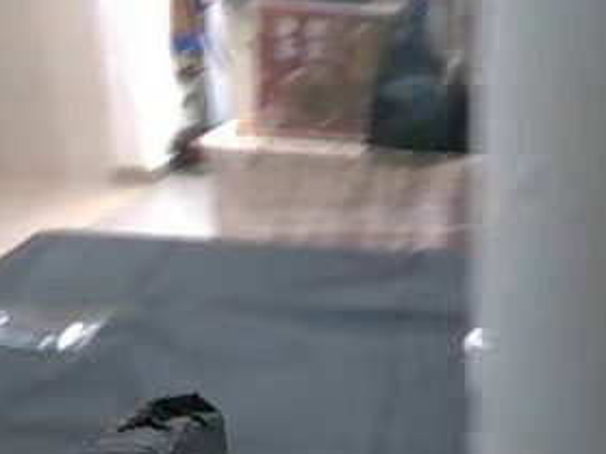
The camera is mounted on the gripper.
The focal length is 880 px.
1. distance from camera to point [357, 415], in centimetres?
56.0 centimetres, roughly.
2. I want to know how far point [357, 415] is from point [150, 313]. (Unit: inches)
Approximately 9.1 inches.
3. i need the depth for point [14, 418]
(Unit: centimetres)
57.5 centimetres.
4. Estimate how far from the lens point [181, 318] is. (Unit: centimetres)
Somewhere near 71.4 centimetres.
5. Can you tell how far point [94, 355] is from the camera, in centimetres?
Around 65.6 centimetres.
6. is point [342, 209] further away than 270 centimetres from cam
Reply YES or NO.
NO
